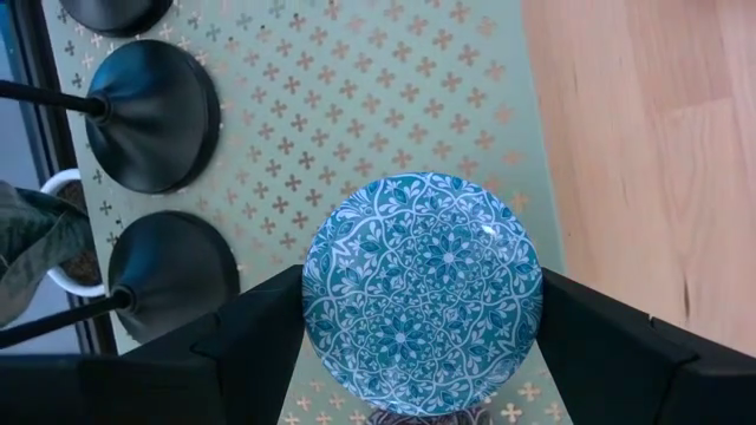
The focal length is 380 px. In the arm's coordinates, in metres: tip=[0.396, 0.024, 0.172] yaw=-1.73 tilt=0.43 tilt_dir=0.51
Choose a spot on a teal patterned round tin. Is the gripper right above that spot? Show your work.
Teal patterned round tin: pixel (422, 293)
Where the gripper would land: (416, 282)
Offset right in the picture ≈ 0.004 m
Offset up in the picture ≈ 0.000 m
Picture right, in the arm's axes = (cos(yaw), sin(yaw)) = (cos(-1.73), sin(-1.73)) = (-0.159, -0.987)
Picture up, in the arm's axes = (-sin(yaw), cos(yaw)) = (0.987, -0.159)
Move = offset right × picture right + offset up × picture up = 0.004 × (-0.159, -0.987) + 0.000 × (0.987, -0.159) = (-0.001, -0.004) m
Target = tip + move = (0.396, 0.024) + (-0.001, -0.004) = (0.395, 0.020) m
Length of the move = √((-0.001)² + (-0.004)²) = 0.004 m
Lined up (within 0.02 m)? 0.004 < 0.02, so yes
